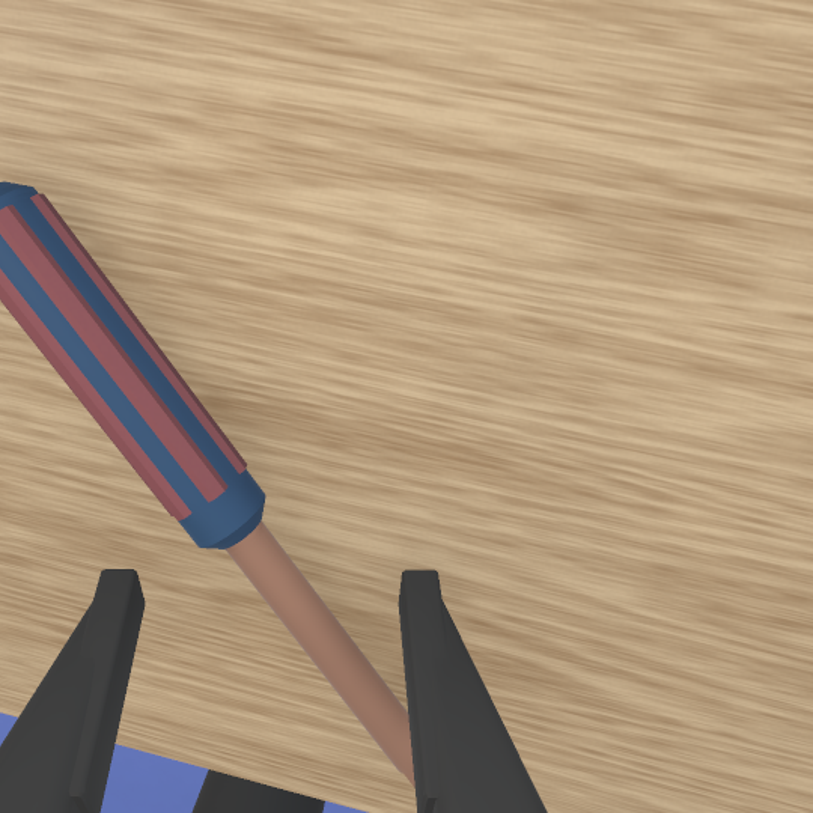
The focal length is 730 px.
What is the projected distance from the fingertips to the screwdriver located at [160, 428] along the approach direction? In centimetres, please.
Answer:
0.7
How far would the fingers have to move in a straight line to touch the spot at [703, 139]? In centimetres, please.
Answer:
10.6
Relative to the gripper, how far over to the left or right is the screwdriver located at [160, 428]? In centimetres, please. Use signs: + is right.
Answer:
-1.8
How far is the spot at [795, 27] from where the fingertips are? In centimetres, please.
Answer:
12.3
